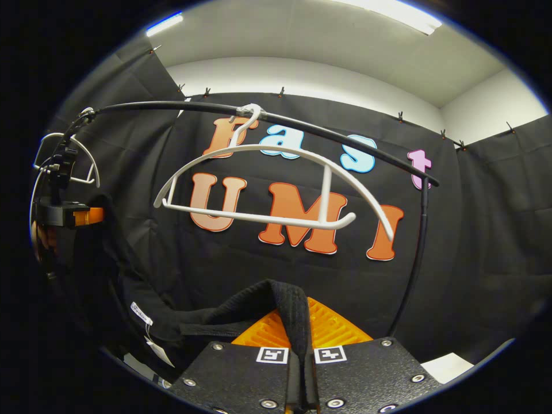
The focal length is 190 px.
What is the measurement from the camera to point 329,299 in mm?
759

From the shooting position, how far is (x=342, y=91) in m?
1.533

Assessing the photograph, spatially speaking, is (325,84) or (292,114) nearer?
(292,114)

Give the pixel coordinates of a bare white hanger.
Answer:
(325, 194)

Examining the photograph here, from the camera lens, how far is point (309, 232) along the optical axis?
868mm

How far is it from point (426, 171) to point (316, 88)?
148.8 cm

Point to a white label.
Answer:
[141, 314]

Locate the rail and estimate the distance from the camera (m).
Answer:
[301,124], 0.273 m

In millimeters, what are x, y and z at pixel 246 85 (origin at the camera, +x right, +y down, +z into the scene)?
(-343, -1386, 1452)

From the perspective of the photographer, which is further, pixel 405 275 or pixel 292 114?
pixel 292 114

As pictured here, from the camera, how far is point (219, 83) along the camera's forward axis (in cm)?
137.9

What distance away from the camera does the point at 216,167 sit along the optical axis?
1.011 meters

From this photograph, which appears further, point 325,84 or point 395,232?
point 325,84

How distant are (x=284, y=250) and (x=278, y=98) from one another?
3.510ft

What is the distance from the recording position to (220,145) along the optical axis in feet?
3.231

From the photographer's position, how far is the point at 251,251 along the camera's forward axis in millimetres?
872

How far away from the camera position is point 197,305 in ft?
2.733

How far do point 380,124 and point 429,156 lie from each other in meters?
0.402

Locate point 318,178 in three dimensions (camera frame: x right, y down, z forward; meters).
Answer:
(0.220, -0.171, 0.933)

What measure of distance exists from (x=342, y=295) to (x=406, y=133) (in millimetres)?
1175
